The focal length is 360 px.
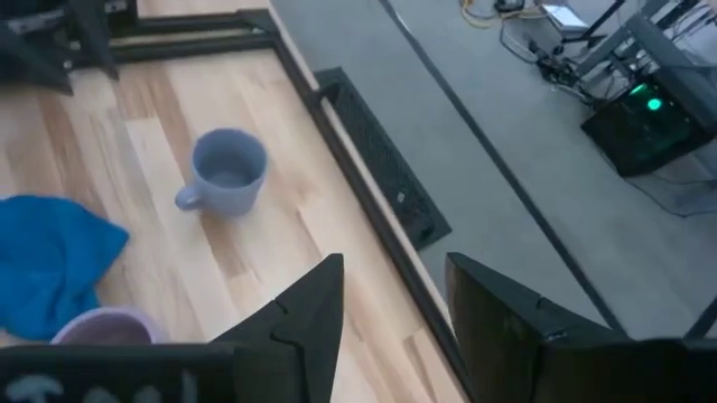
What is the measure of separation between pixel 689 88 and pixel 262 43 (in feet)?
8.290

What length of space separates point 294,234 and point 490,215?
155.3 centimetres

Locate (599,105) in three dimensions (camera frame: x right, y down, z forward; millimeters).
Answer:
(1760, -714, 2634)

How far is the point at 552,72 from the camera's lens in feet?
8.987

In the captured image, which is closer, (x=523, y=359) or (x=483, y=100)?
(x=523, y=359)

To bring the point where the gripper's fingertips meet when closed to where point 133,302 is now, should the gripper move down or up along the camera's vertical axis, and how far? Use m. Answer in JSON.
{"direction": "down", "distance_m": 0.097}

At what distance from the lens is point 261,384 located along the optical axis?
42mm

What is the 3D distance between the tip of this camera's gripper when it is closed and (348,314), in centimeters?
40.8

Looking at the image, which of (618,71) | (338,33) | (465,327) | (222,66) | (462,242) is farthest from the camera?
(618,71)

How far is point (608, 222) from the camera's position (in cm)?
210.5

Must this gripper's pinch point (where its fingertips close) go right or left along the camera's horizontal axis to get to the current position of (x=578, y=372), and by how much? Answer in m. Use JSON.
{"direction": "right", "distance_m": 0.020}

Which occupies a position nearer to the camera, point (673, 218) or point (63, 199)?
point (63, 199)

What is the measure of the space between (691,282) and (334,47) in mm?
2476

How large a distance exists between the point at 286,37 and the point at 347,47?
1.553 m

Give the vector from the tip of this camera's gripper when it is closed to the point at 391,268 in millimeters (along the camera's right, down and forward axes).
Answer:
(37, 79, 438)

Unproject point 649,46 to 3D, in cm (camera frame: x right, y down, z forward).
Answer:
(182.6, -98.9, 226.6)

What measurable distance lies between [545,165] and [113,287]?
227.7 cm

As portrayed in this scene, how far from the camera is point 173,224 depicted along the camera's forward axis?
470 millimetres

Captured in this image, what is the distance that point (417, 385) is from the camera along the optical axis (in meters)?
0.480

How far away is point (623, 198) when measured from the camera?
7.411ft

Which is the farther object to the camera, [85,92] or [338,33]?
[338,33]

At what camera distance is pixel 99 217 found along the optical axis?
0.431m

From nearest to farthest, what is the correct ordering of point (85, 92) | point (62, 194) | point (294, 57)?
point (62, 194), point (85, 92), point (294, 57)

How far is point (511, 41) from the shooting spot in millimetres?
2765

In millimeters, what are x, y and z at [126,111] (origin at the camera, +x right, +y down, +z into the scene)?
(-336, -132, 518)

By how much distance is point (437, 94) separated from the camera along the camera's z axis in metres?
2.194

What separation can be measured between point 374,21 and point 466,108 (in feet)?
2.665
